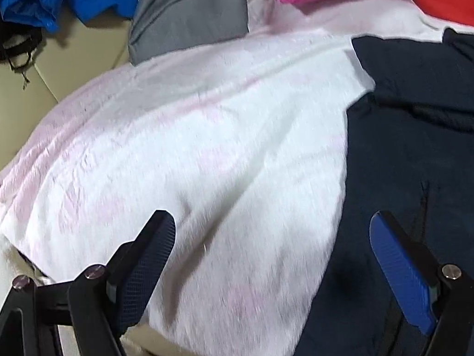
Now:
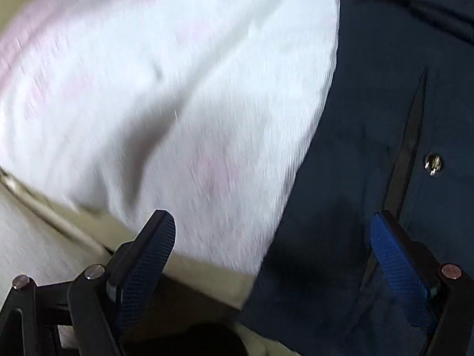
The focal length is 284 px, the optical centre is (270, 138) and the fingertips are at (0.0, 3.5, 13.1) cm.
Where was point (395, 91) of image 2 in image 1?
[398, 213]
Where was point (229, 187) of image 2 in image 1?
[255, 311]
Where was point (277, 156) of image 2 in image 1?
[296, 285]
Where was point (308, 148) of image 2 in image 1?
[322, 278]
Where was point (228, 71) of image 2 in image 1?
[249, 204]
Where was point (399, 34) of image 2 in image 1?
[403, 147]
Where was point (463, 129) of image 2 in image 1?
[462, 239]
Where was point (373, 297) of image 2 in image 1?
out of view
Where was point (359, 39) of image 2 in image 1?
[366, 160]
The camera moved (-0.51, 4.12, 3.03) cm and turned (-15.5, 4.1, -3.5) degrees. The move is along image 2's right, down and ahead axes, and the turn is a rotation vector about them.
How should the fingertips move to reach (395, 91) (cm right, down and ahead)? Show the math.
Same point in image 1: (398, 213)
Lens distortion: too large to triangulate
Estimated depth: about 18.5 cm
Right of the camera: about 8.8 cm
Down from the camera: about -3.3 cm
Offset = (right, down, depth) - fingertips = (8.8, -3.3, 18.5) - (0.0, 3.5, 13.1) = (8.8, -6.8, 5.4) cm
Between the fingers? no
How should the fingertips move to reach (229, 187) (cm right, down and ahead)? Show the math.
Same point in image 1: (255, 311)
Lens distortion: too large to triangulate
Estimated depth: about 17.2 cm
Right of the camera = (x - centre x) * depth / focal length = (229 - 270) * 17.2 / 284 = -2.5 cm
Down from the camera = (y - centre y) * depth / focal length = (187 - 138) * 17.2 / 284 = 3.0 cm
Offset = (right, down, depth) - fingertips = (-2.5, 3.0, 17.2) - (0.0, 3.5, 13.1) = (-2.5, -0.5, 4.1) cm
Between the fingers? no
